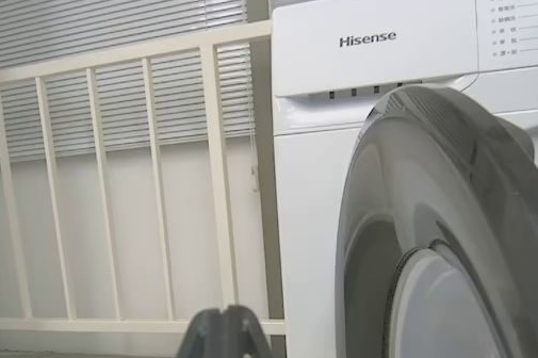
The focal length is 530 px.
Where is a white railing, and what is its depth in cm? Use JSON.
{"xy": [204, 41], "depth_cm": 106.6}
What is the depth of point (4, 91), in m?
1.33
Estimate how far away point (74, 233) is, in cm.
133.7
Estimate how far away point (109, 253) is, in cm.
129.2
